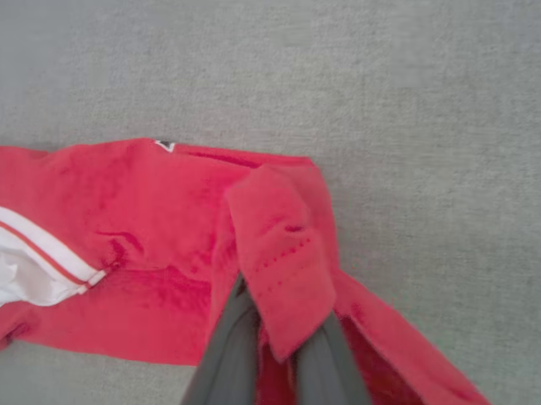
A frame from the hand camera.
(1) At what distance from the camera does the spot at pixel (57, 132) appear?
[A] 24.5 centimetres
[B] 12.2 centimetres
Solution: A
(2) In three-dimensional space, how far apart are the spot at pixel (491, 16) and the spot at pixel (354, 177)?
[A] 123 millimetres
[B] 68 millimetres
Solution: A
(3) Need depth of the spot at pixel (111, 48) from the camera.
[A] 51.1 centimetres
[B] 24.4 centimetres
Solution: B
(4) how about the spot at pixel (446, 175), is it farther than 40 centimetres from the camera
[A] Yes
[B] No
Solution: B
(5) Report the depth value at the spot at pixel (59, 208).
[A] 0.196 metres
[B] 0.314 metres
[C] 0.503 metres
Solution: A
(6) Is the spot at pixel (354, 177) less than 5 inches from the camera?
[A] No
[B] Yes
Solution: A
